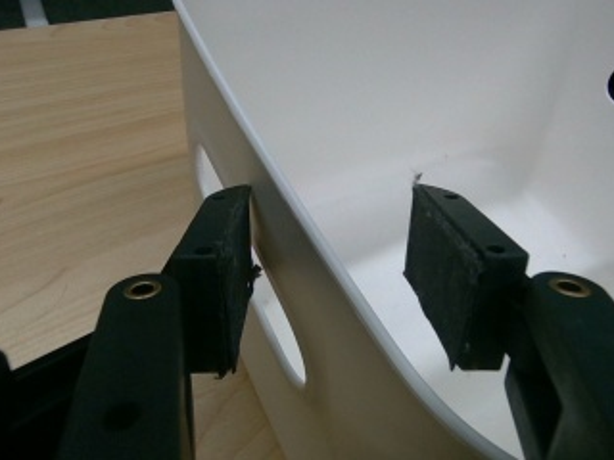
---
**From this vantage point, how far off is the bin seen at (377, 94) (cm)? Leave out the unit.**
25.1

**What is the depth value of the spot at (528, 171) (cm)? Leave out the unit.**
29.5

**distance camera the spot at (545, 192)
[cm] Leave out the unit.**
28.7

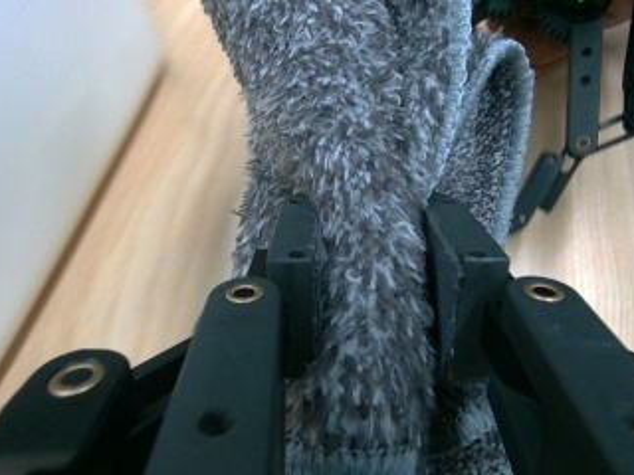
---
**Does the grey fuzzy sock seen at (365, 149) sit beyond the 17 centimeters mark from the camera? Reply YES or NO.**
NO

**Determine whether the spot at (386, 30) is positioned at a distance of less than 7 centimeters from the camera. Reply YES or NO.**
NO

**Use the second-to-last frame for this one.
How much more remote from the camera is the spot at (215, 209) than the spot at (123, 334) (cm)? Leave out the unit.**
3.3

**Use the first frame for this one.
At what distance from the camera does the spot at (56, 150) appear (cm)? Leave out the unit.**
26.9

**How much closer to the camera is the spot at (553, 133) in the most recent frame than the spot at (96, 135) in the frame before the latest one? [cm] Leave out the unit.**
5.8

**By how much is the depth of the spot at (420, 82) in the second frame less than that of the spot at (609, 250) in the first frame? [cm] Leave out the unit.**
15.4

